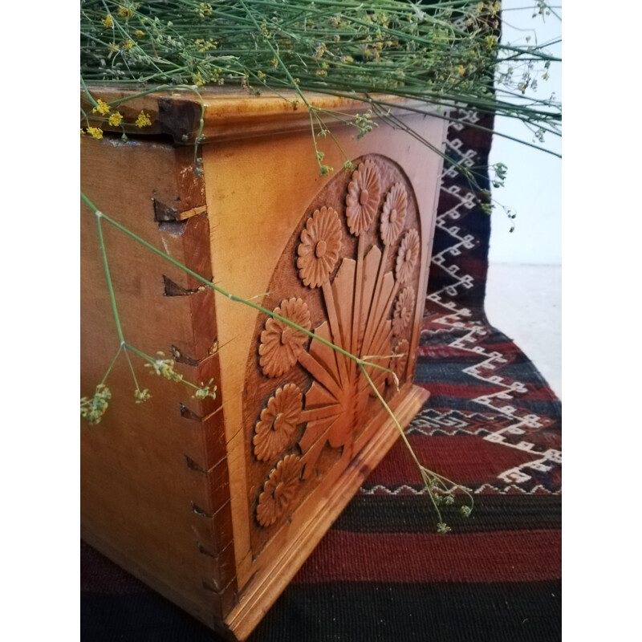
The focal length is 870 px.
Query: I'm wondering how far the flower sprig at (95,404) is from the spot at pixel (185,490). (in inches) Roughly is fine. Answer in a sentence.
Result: It comes to 8 inches.
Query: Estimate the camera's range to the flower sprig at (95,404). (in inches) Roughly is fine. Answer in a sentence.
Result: It's roughly 22 inches from the lens.
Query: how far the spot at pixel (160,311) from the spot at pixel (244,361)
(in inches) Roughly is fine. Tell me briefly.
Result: Just about 4 inches.
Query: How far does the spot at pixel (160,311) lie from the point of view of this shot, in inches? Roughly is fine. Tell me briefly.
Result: Around 27 inches.
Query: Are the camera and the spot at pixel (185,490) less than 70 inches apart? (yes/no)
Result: Yes
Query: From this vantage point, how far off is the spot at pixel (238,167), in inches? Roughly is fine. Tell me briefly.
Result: About 26 inches.
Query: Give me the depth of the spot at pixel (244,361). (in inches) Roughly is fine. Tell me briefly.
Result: Close to 29 inches.
